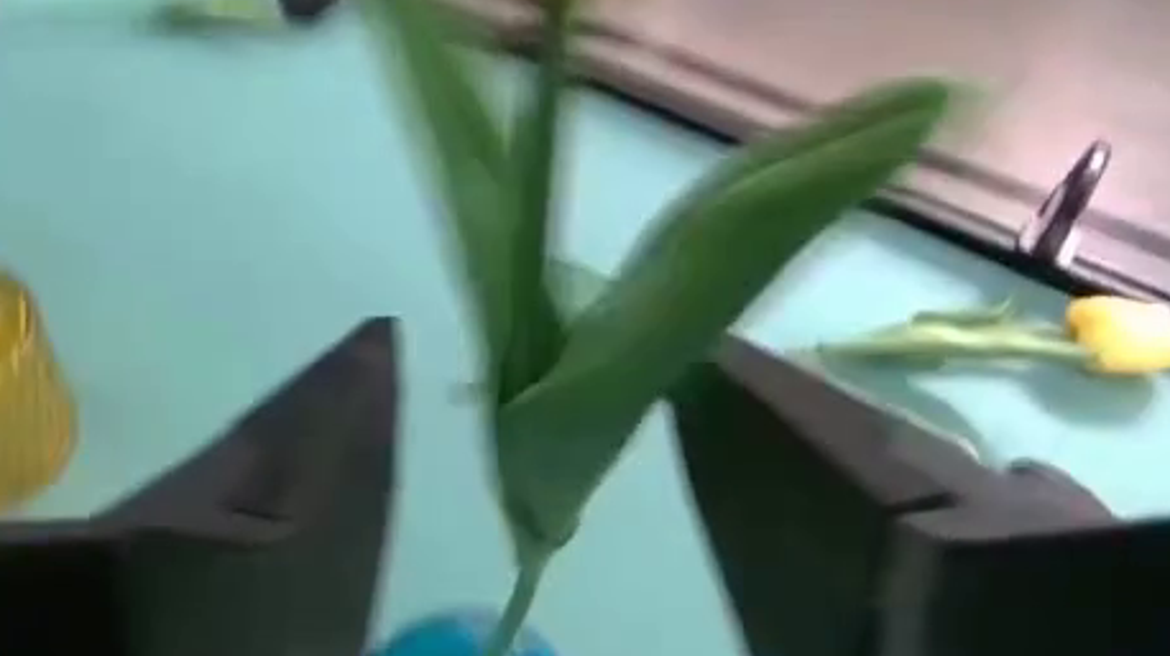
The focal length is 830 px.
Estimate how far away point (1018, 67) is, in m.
2.17
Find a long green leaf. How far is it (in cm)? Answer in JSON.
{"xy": [744, 223], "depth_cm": 8.3}
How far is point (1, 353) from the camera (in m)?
0.31
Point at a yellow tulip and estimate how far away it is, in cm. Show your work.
Location: (1125, 328)
Edges: (1129, 299), (1129, 373)
Apparent span = 373 - 299 = 74 px
Actual span ≈ 3.4 cm
Depth = focal length × actual span / apparent span = 830 × 3.4 / 74 = 38.1 cm
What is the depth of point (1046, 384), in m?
0.38
